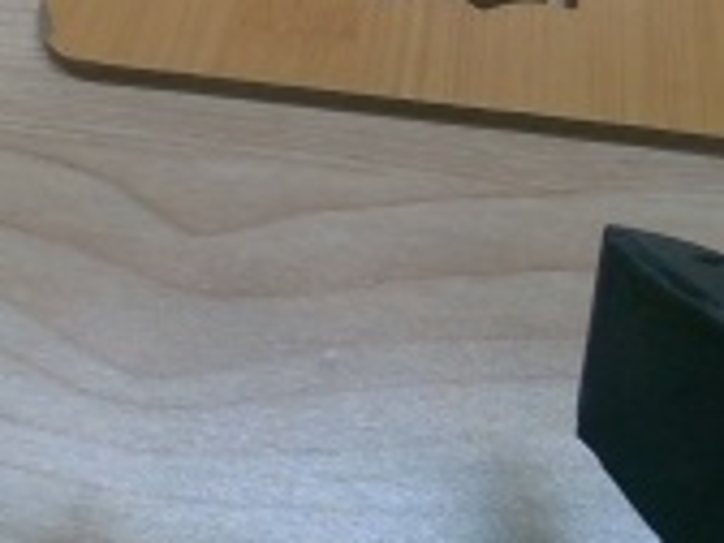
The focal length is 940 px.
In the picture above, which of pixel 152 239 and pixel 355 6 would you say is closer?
pixel 152 239

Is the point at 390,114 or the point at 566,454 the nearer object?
the point at 566,454

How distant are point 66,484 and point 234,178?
0.055m

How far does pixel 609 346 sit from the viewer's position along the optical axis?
0.329 ft

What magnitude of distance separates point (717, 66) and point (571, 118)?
0.088 ft

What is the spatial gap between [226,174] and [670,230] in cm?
6.8

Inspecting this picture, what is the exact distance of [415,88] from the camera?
0.158 m

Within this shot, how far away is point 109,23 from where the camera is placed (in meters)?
0.162

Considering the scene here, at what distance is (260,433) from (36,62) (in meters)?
0.081

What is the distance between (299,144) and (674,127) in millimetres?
59

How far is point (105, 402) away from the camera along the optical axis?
129 millimetres

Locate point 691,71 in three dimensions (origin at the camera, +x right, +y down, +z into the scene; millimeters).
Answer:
(53, -33, 163)

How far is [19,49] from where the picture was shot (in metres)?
0.162

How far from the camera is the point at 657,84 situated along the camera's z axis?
0.529ft

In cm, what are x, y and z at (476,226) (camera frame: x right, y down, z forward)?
(1.7, -0.7, 14.8)

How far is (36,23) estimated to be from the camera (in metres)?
0.165

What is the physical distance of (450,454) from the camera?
0.425ft

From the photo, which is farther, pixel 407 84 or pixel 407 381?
pixel 407 84

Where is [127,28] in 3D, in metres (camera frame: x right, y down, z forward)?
(-0.042, -0.044, 0.162)

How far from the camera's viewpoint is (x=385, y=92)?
15.7 cm

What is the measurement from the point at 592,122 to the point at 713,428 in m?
0.080
